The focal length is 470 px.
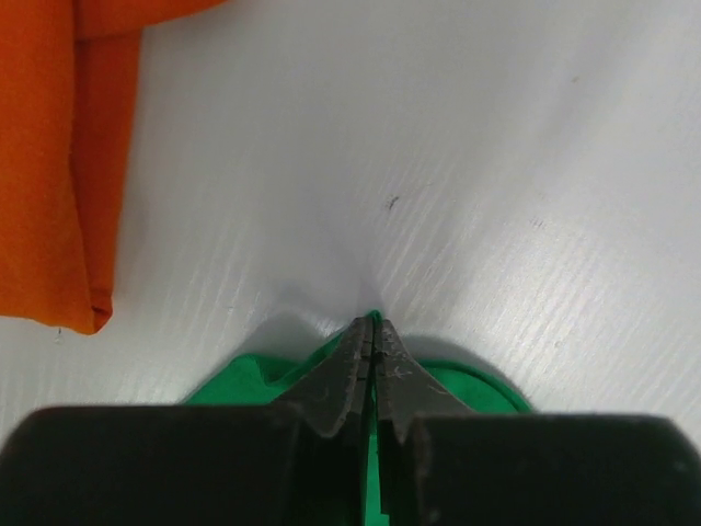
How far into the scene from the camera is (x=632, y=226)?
134 millimetres

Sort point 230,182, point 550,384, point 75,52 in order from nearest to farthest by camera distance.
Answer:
1. point 75,52
2. point 230,182
3. point 550,384

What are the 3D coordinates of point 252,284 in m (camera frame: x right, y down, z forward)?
(-0.030, 0.007, 0.147)

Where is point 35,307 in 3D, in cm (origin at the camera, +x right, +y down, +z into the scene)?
(-8.6, 1.2, 13.3)

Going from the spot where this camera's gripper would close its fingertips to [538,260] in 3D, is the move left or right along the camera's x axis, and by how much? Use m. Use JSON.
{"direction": "right", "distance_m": 0.050}

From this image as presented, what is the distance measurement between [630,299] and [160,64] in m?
0.152

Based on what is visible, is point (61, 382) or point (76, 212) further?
point (61, 382)

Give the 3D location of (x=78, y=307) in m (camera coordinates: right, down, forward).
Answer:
(-0.076, 0.012, 0.136)

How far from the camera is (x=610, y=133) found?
12.4 centimetres

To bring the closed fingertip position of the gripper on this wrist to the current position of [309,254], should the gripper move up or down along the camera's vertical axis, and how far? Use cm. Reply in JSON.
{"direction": "up", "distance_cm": 2.3}

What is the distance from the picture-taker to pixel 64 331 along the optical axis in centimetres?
15.7

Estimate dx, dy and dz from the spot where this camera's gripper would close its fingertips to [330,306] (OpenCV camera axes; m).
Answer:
(-0.013, -0.007, 0.000)

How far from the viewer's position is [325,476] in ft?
0.162

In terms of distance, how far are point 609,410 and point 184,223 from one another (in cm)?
15.6

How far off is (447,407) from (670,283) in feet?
0.347

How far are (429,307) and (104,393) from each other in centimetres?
11.6

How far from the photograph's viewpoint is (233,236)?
0.141 m

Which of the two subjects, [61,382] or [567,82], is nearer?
[567,82]

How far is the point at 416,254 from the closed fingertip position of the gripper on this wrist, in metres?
0.027

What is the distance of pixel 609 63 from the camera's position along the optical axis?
117 millimetres

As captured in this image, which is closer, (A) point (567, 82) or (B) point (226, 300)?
(A) point (567, 82)

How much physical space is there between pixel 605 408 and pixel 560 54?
4.69 inches

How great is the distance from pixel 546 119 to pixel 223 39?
0.086 meters

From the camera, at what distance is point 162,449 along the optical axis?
3.3 cm

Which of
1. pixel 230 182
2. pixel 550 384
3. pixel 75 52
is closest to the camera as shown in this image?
pixel 75 52

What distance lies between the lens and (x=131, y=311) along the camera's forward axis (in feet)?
0.503

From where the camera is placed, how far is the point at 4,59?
4.14 inches
